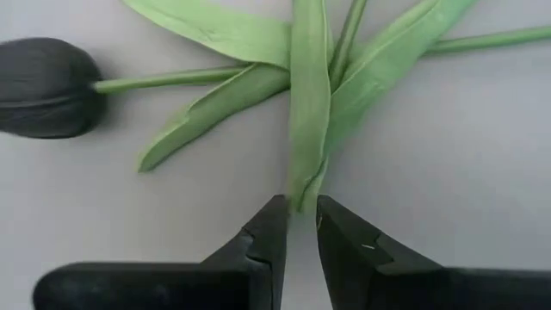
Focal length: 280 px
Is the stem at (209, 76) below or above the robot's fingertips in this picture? above
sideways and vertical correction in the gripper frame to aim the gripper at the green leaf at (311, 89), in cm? 0.2 right / 4.3 up
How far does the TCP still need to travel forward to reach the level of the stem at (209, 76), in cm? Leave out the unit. 2.2
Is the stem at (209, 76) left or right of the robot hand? left
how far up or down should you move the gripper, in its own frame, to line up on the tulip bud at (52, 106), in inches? 1.5 up
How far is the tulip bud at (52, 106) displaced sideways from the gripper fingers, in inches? 3.7 left
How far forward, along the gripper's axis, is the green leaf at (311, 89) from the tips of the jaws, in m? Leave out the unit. 0.007
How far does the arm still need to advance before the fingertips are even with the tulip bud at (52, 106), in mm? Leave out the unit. 6
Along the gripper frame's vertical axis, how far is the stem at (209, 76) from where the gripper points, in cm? 4.6 up
